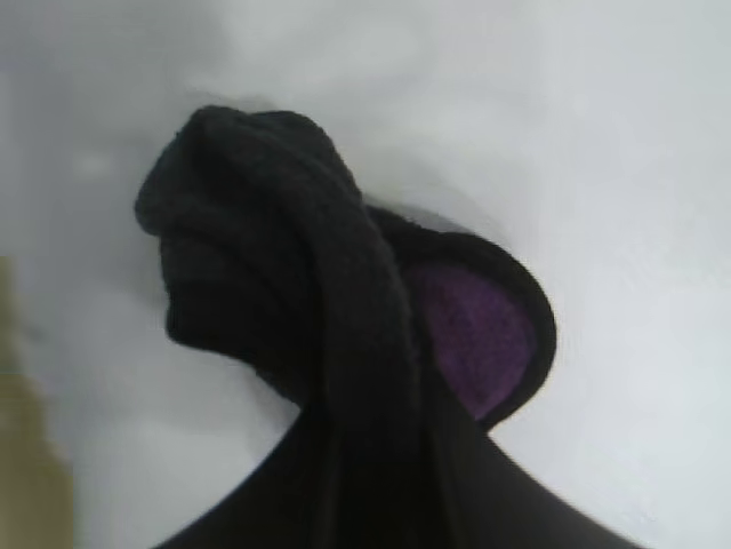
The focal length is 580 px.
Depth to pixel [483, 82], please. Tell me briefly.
Seen from the camera, pixel [483, 82] lies at a depth of 15.8 cm.
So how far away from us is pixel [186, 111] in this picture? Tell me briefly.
Along the camera's viewing axis, pixel [186, 111] is 16.3 cm out.
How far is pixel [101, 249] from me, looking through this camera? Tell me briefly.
Seen from the camera, pixel [101, 249] lies at a depth of 16.7 cm.
